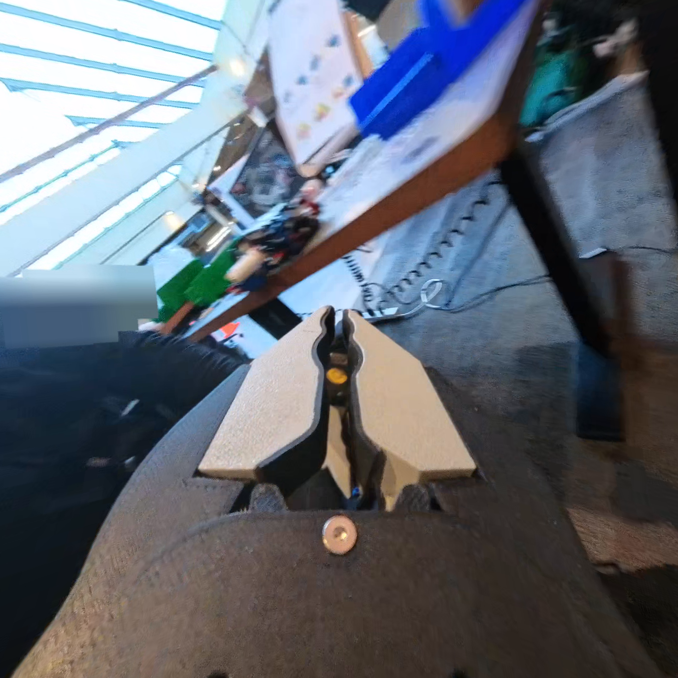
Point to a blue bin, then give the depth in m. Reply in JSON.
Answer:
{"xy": [414, 81], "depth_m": 0.431}

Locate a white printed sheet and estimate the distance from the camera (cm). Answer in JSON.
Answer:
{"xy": [315, 84], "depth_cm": 78.9}

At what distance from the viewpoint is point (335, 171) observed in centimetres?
108.0

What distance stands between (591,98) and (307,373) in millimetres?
2222

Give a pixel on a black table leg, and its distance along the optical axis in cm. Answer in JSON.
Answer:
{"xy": [550, 235], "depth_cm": 55.2}

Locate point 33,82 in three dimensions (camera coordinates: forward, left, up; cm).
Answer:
(437.5, 469.5, 394.6)

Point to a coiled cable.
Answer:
[414,275]

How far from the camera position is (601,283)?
2.579ft

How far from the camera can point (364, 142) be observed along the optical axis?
945 millimetres

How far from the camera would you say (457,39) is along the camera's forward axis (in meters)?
0.40

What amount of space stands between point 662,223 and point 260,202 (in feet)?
4.42

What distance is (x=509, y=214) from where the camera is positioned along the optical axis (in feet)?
4.44

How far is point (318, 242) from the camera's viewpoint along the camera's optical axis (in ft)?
1.17

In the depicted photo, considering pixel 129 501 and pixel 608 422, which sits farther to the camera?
pixel 608 422

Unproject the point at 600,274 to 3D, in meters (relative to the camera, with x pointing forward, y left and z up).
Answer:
(0.804, -0.739, 0.182)

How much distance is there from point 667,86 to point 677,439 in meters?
0.56

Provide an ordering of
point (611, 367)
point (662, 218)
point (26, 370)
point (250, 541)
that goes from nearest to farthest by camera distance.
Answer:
point (250, 541), point (26, 370), point (611, 367), point (662, 218)

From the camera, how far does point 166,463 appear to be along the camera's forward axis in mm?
65

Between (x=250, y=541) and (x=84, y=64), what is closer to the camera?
(x=250, y=541)

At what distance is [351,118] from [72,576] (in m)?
0.98

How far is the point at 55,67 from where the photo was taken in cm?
442.9
